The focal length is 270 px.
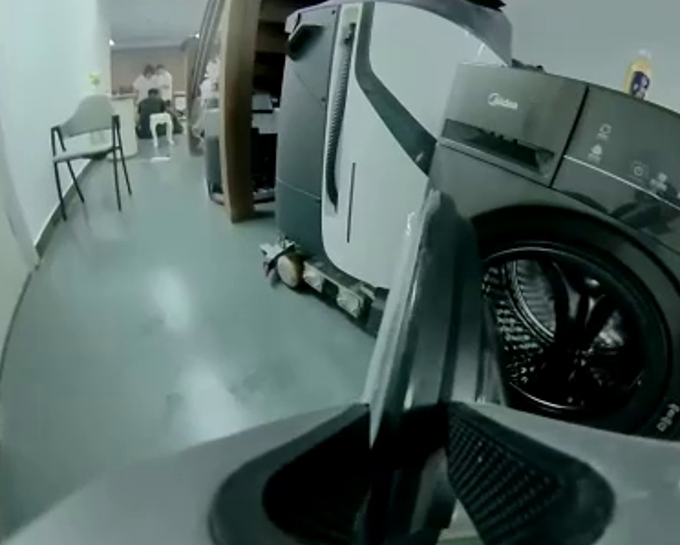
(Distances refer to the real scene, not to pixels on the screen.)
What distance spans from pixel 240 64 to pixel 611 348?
183.1cm

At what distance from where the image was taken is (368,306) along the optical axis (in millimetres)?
921

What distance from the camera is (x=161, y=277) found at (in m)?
1.201

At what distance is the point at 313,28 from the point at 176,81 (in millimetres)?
3320

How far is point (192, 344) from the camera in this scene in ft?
3.037

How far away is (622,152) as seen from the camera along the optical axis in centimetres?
17.6

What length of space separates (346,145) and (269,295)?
683 millimetres

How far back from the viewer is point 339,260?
871 millimetres

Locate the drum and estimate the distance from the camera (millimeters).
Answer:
(563, 328), 610 millimeters

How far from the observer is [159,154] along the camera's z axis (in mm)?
2778

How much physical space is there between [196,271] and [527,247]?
129.9 centimetres

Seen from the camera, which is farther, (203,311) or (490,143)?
(203,311)

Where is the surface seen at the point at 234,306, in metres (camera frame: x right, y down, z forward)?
(-0.412, 0.131, 1.084)

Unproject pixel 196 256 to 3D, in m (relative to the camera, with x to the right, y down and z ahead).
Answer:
(-0.702, -0.073, 1.329)

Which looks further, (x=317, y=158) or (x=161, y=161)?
(x=161, y=161)

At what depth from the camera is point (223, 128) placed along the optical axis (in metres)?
1.298

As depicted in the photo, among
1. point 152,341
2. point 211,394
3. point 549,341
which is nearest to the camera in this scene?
point 549,341

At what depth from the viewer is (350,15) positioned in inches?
21.45
